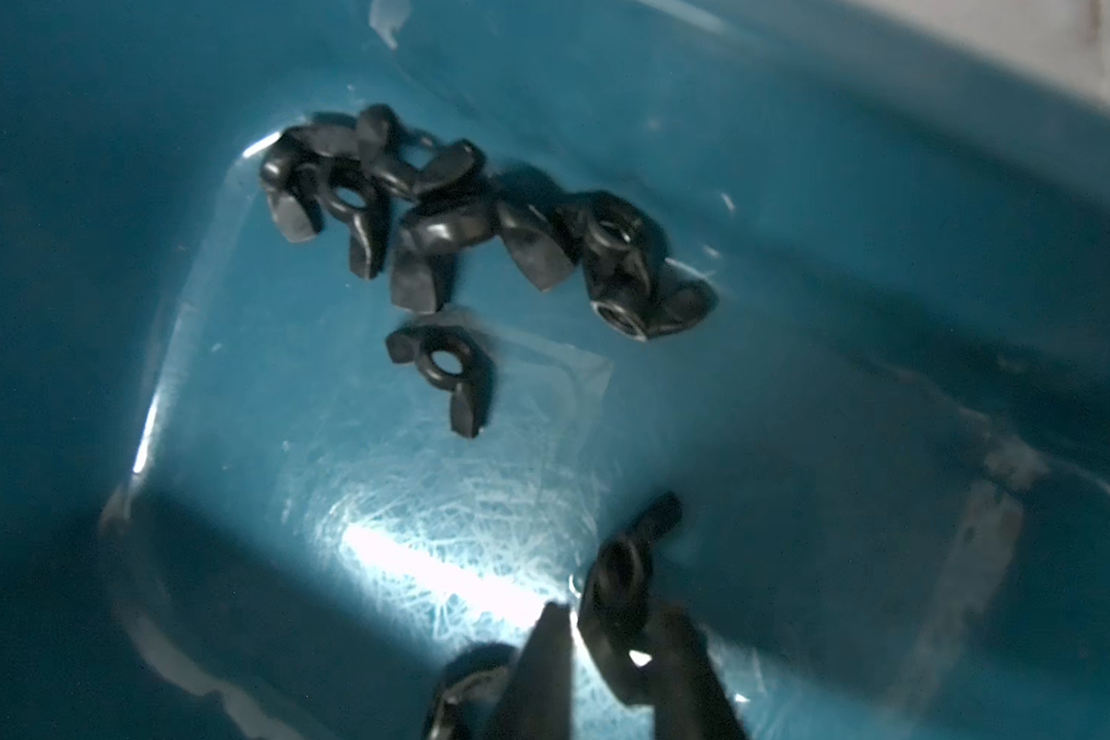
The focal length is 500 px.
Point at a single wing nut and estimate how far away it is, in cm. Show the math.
Position in the image: (444, 369)
Opposite edges: (409, 323), (489, 412)
Size in the image = √((489 − 409)² + (412 − 323)²) = 120 px
Actual size ≈ 2.5 cm
Depth = focal length × actual size ÷ size in the image = 500 × 2.5 ÷ 120 = 10.4 cm
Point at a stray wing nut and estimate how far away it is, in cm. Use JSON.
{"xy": [462, 700], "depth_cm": 11.0}
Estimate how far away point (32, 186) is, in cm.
8.8
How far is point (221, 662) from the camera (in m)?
0.115
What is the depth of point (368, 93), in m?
0.106
